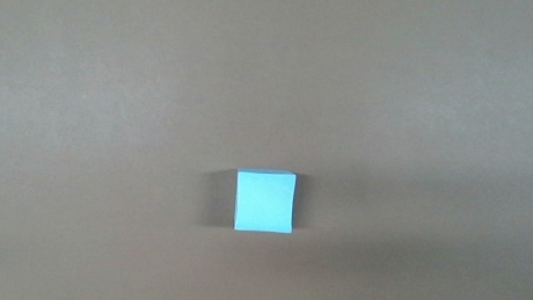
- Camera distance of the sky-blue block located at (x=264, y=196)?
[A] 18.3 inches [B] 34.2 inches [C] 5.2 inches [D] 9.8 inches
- A
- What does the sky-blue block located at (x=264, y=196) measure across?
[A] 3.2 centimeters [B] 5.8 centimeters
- B
